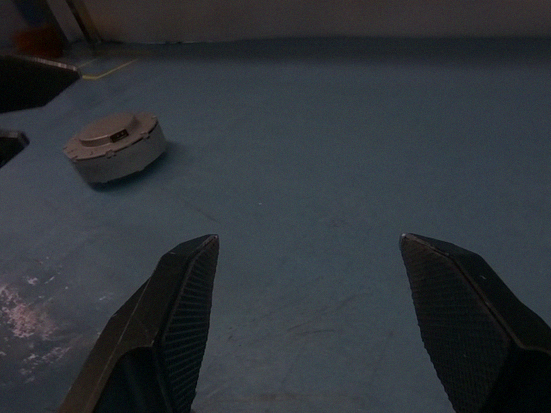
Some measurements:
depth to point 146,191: 33 centimeters.
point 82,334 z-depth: 21 centimeters.
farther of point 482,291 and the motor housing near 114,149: The motor housing near 114,149.
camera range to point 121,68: 76 centimeters.
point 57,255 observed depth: 28 centimeters.
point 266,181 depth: 31 centimeters.
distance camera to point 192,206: 30 centimeters.
